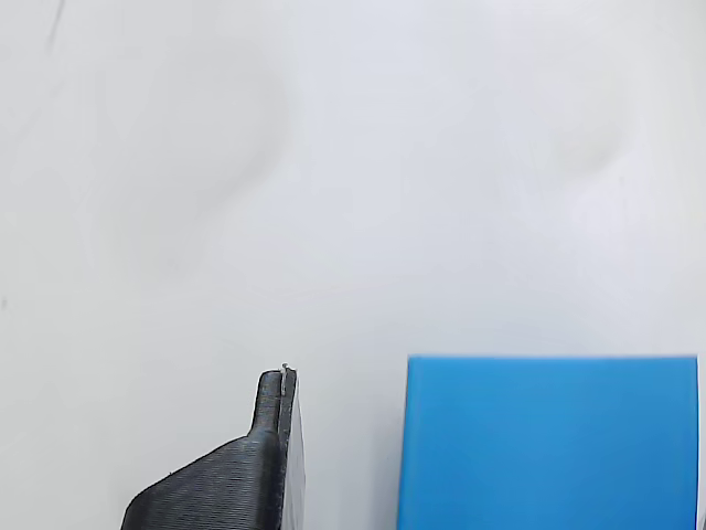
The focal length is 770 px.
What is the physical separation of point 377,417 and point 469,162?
0.061m

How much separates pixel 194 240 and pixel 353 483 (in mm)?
66

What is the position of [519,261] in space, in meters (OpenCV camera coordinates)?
(0.031, -0.001, 0.162)

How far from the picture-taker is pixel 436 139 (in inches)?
6.88

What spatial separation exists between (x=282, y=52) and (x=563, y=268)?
89 millimetres

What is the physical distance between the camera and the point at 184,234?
173mm

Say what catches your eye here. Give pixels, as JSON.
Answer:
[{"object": "cube", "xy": [549, 442]}]

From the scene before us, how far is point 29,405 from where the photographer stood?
0.161 metres

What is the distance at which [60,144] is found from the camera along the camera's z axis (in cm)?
18.7

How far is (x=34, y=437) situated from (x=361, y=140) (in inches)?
4.15

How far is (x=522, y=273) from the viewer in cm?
16.1

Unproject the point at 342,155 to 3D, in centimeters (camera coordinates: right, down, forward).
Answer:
(-0.7, -2.6, 17.5)

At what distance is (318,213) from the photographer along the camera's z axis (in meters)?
0.171

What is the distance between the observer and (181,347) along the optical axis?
0.163 m

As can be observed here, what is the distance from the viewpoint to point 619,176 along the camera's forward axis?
165mm
